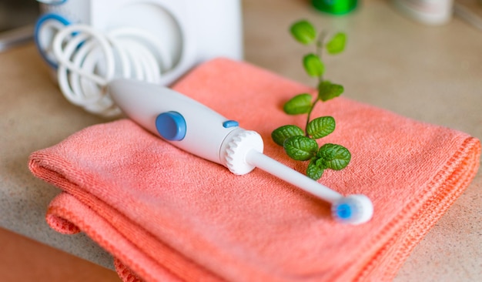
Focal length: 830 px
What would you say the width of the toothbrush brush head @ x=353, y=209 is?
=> Approx. 0.7 inches
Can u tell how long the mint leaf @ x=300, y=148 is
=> Approx. 0.8 inches
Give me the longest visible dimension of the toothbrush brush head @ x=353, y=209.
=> Approx. 0.9 inches
